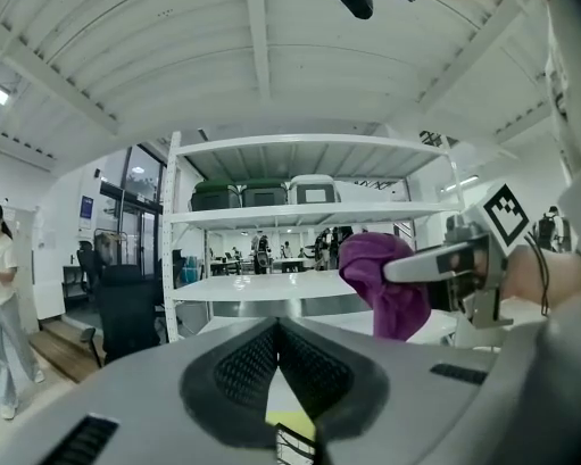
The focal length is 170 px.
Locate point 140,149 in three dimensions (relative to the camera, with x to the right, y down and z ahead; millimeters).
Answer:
(-4582, -2643, 3891)

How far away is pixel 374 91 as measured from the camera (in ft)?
5.174

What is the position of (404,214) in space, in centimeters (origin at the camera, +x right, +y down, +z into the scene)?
(79.0, -12.7, 109.7)

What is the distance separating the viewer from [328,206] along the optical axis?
0.894 meters

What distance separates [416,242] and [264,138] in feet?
5.438

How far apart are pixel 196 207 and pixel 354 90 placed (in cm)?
205.2

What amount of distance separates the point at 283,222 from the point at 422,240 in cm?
134.4

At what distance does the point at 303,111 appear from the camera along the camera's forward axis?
62.62 inches

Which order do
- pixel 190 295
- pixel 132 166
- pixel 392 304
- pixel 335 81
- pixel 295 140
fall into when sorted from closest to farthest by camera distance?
pixel 392 304 < pixel 190 295 < pixel 295 140 < pixel 335 81 < pixel 132 166

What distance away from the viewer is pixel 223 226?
1.296 m

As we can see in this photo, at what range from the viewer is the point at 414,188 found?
1.543 metres

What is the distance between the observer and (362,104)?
163.8cm

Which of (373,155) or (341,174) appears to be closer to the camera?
(373,155)

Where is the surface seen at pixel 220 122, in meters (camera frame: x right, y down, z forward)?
(-0.729, -1.193, 1.567)

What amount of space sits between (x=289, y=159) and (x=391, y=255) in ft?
3.828

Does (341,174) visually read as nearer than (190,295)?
No

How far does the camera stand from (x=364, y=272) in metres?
0.188

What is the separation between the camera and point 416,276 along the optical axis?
6.36 inches

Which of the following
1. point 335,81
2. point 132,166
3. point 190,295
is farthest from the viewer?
point 132,166

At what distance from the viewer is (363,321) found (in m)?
1.282

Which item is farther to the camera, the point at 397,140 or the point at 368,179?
the point at 368,179

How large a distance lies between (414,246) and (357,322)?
94.8cm

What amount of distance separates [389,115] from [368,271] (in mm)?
2354
